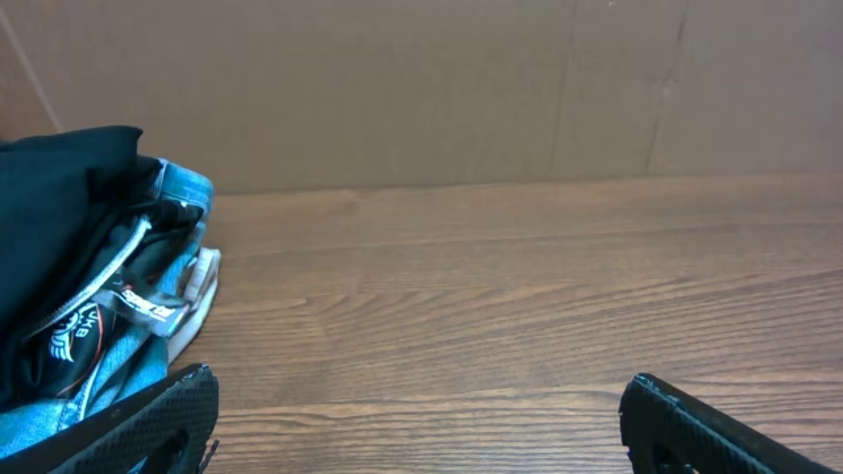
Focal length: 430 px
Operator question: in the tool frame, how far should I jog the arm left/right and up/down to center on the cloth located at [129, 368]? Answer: 182 millimeters left and 116 millimeters down.
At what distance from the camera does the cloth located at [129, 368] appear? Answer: ~263 millimeters.
